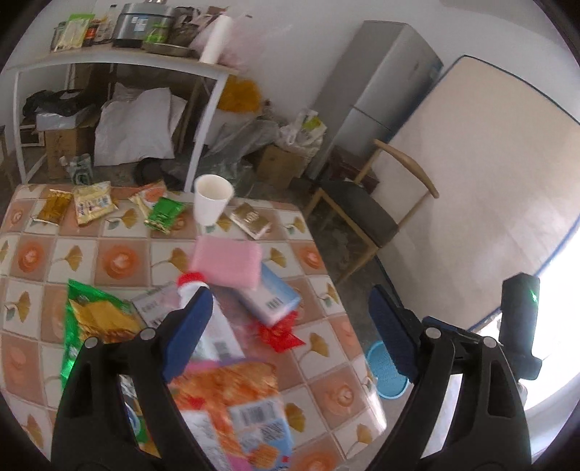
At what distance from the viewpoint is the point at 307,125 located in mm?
1771

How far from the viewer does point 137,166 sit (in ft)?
3.50

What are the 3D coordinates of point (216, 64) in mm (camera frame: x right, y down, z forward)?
(-244, -541, 549)

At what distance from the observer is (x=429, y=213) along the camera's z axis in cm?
124.2

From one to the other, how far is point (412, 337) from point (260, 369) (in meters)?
0.17

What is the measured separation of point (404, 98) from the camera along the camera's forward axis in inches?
56.67

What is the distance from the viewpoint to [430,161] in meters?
1.27

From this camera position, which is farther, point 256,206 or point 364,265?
point 364,265

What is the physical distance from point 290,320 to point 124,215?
360 mm

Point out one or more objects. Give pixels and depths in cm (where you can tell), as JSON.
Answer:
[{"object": "red wrapper", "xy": [278, 334], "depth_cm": 29.9}, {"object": "green bag", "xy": [90, 319]}, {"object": "pink sponge", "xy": [226, 261], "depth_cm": 31.6}, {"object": "orange packet", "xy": [232, 391], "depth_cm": 15.5}]

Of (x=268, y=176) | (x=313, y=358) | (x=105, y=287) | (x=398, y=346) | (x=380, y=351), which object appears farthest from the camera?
(x=268, y=176)

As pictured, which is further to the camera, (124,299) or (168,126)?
(168,126)

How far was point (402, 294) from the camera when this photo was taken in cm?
131.2

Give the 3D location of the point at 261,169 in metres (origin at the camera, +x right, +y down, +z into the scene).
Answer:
(-0.209, -0.422, 1.486)

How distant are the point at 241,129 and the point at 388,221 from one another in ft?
3.48

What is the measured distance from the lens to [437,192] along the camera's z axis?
35.78 inches

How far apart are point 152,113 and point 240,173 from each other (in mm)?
671

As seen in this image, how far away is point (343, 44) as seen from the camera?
1.50m
